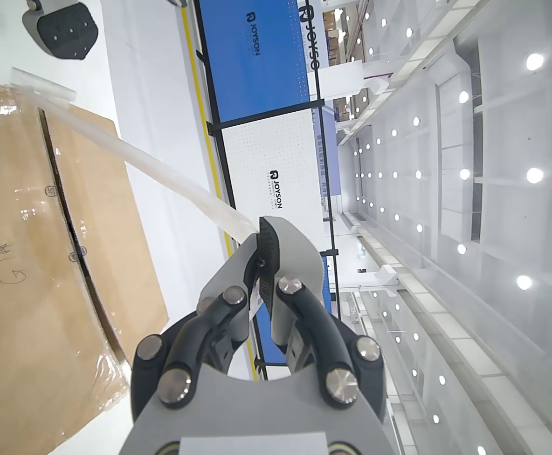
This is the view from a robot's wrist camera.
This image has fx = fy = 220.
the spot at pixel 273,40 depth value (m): 1.6
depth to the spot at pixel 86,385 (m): 0.2
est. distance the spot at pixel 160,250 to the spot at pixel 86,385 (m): 1.4
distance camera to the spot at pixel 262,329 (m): 2.8
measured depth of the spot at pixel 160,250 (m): 1.5
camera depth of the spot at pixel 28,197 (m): 0.2
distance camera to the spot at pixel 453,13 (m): 2.8
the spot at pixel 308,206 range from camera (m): 2.0
